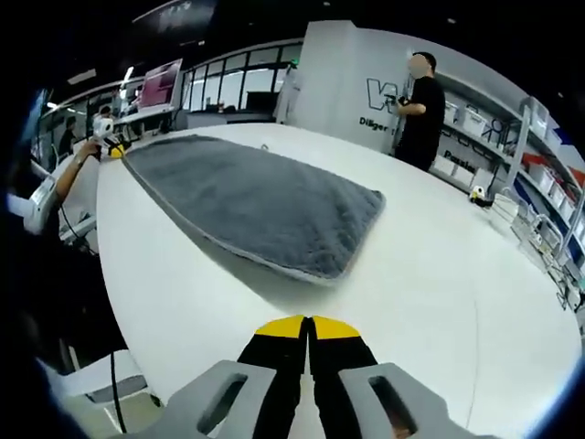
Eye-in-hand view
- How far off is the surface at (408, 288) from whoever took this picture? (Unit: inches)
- approximately 7.0 inches
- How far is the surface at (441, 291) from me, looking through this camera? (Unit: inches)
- approximately 7.0 inches
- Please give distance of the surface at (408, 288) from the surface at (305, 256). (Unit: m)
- approximately 0.115 metres
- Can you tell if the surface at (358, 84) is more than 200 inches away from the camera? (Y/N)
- N
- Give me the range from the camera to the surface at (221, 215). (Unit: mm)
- approximately 222 millimetres
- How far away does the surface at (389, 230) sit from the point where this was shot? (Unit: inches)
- approximately 10.6 inches
